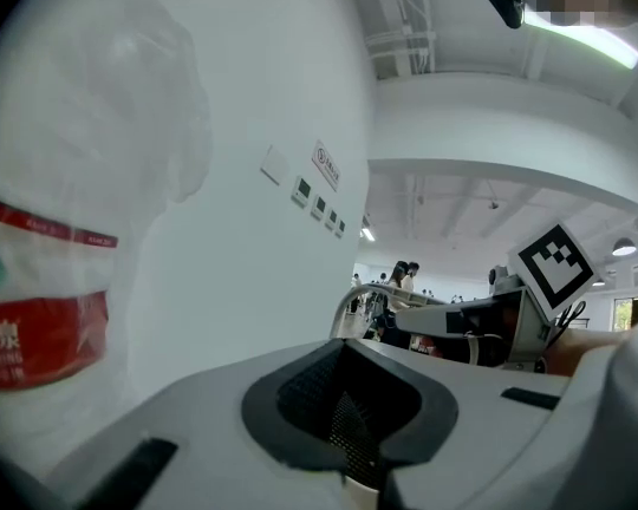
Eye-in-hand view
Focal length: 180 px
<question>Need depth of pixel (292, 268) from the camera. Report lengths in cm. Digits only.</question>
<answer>65.5</answer>
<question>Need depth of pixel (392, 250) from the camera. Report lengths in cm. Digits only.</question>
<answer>476.4</answer>
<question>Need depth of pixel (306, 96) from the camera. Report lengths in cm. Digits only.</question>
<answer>55.0</answer>
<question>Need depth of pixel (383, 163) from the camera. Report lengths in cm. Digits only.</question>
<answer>128.7</answer>
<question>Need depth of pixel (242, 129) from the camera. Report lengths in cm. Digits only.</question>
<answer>38.2</answer>
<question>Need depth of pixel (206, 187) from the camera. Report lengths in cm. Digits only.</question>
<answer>34.3</answer>
